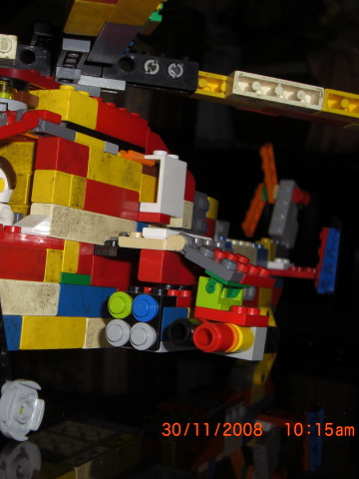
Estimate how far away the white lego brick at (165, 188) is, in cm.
29.4
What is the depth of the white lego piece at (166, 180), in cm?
29.4
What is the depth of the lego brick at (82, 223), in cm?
27.2
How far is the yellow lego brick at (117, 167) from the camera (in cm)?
27.9
